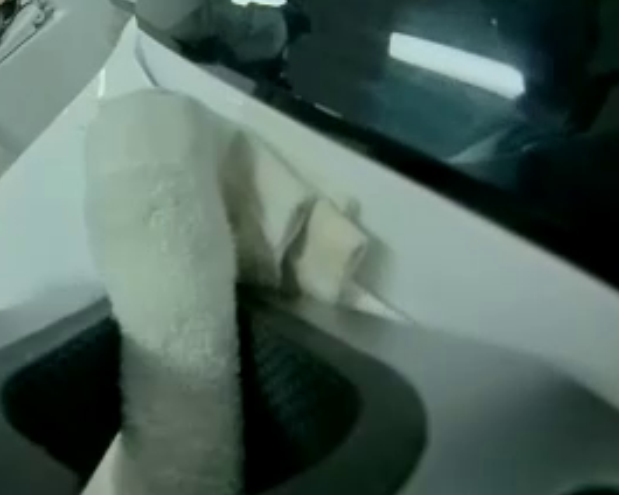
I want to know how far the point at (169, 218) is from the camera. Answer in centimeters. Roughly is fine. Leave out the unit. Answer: 8
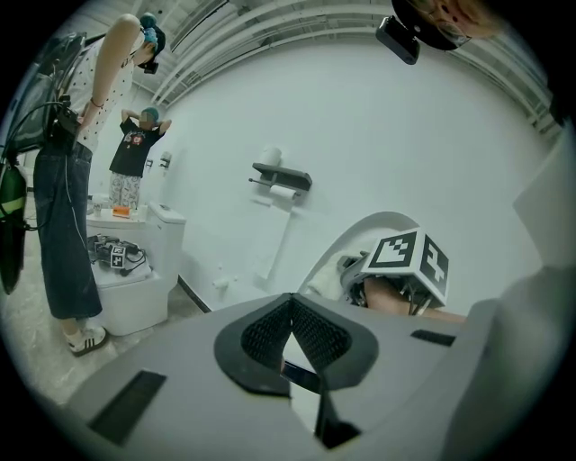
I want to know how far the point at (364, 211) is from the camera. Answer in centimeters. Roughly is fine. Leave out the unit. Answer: 50
